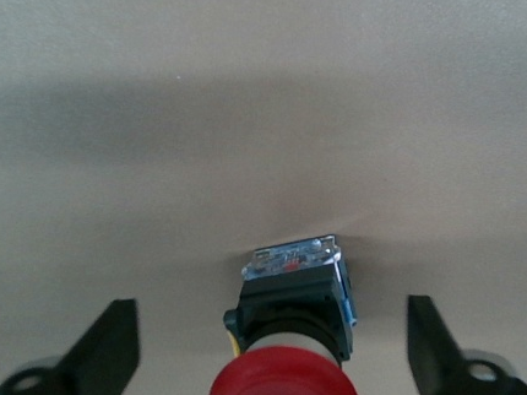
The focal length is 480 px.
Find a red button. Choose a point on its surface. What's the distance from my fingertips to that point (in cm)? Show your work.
Where the fingertips would meet: at (274, 310), depth ≈ 16.4 cm
Red button: at (287, 382), depth ≈ 11.1 cm
Forward = object depth - fingertip depth = 11.1 - 16.4 = -5.3 cm
Right of the fingertips ≈ 0.6 cm
Down from the fingertips ≈ -0.3 cm
Straight-line distance = √(forward² + right² + down²) = √((-5.3)² + 0.6² + (-0.3)²) = 5.3 cm
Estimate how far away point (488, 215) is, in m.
0.18
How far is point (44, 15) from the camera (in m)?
0.17
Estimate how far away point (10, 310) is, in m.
0.20
